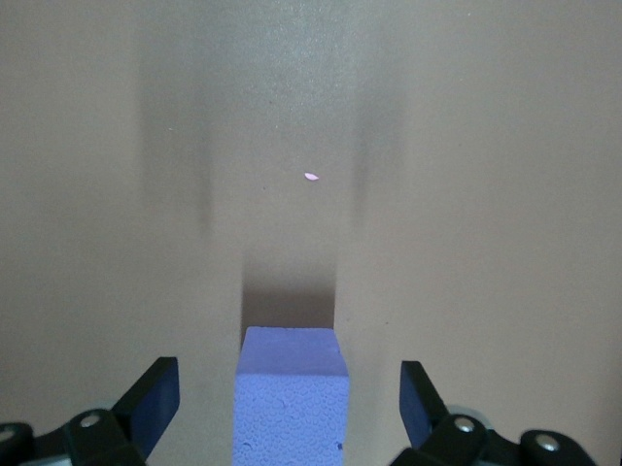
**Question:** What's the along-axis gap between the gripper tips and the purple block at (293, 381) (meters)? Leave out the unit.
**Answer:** 0.028

